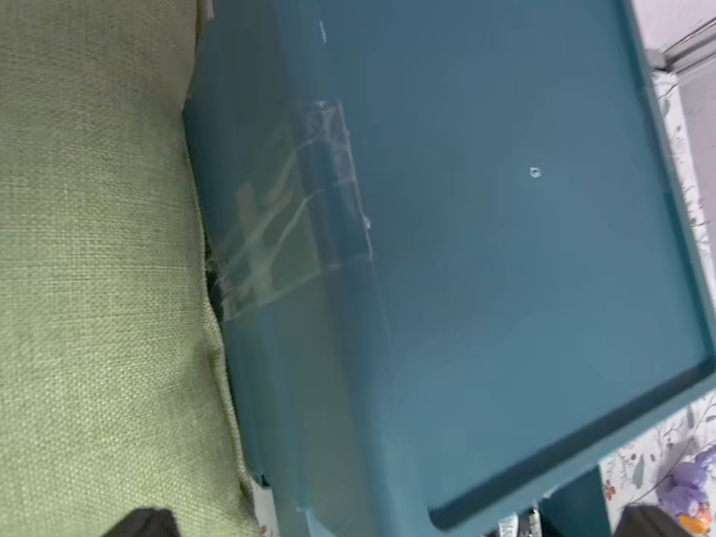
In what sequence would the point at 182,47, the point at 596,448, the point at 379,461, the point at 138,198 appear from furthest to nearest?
the point at 182,47
the point at 138,198
the point at 596,448
the point at 379,461

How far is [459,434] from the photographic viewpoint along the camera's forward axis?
0.153m

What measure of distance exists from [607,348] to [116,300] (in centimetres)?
20.5

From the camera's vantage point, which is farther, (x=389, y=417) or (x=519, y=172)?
(x=519, y=172)

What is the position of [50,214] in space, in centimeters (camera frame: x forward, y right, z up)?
(20.8, -12.0, 2.0)

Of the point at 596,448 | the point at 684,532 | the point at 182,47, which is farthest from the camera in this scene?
the point at 182,47

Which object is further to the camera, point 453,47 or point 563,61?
point 563,61

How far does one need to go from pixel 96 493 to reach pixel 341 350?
0.478 feet

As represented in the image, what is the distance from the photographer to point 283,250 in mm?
170

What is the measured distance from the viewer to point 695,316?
21.5cm

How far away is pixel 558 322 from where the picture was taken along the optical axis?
178 millimetres

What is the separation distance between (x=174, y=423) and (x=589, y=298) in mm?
196

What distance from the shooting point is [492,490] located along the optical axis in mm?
154

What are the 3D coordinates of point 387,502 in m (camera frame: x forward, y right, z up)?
(0.138, 0.009, -0.061)

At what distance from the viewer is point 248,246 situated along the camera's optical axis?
20.9 centimetres

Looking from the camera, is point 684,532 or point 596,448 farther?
point 596,448

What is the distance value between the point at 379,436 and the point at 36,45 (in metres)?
0.206

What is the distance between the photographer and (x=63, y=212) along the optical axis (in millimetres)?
211

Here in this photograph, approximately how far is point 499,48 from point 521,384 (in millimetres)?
120

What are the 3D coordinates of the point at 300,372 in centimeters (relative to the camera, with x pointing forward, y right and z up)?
(17.5, -1.9, -3.4)

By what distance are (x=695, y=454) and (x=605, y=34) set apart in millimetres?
515

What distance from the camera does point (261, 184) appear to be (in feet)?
0.591

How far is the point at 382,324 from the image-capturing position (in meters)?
0.143
